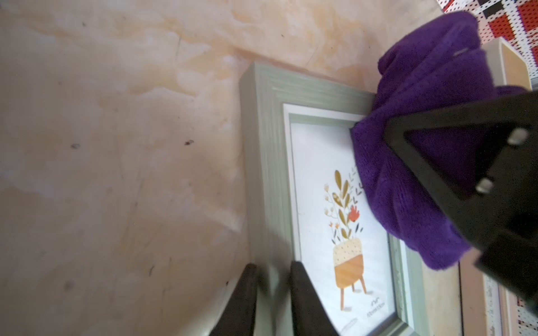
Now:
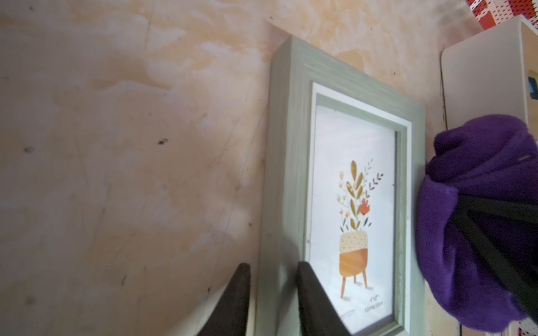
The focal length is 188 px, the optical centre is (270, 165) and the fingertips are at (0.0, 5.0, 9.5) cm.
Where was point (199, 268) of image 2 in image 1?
[218, 261]
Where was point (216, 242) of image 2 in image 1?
[234, 238]
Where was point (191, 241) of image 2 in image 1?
[212, 236]
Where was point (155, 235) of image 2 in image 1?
[180, 229]
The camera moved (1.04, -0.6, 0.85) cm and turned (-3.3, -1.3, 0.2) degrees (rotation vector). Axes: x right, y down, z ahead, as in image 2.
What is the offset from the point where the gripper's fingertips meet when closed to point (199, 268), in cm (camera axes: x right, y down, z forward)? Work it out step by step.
In image 1: (218, 261)
Lens distortion: small
Without the rotation = (218, 261) rotated by (3.3, 1.3, -0.2) degrees = (224, 247)
Parallax in x = 224 - 199 = 25 px
Pixels from centre = 224 - 270 = -46 px
Depth = (focal length · move right - pixels from centre · move ahead) / parallax = (188 · 1.04 - (-46) · 0.85) / 25 = (195.52 - (-39.1)) / 25 = 234.62 / 25 = 9.4 cm
Right of the camera ≈ -3.5 cm
Down from the camera ≈ 4.8 cm
Offset = (right, down, depth) - fingertips = (-3.5, 4.8, 9.4) - (0.0, 5.0, 9.5) = (-3.5, -0.2, -0.1) cm
Between the fingers? maybe
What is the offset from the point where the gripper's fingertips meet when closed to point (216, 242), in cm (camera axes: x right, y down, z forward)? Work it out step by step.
In image 1: (234, 238)
Lens distortion: small
Without the rotation = (234, 238) rotated by (3.3, 1.3, -0.2) degrees = (239, 226)
Parallax in x = 239 - 216 = 23 px
Pixels from centre = 239 - 270 = -31 px
Depth = (focal length · move right - pixels from centre · move ahead) / parallax = (188 · 1.04 - (-31) · 0.85) / 23 = (195.52 - (-26.35)) / 23 = 221.87 / 23 = 9.6 cm
Right of the camera ≈ -2.8 cm
Down from the camera ≈ 3.7 cm
Offset = (right, down, depth) - fingertips = (-2.8, 3.7, 9.6) - (0.0, 5.0, 9.5) = (-2.8, -1.3, 0.1) cm
Between the fingers? maybe
